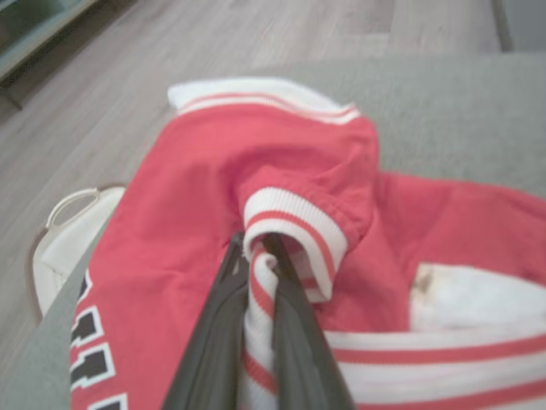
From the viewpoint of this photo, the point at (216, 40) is 40.4 inches away.
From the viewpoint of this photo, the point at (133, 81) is 39.6 inches away.
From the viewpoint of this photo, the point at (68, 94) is 42.3 inches away.
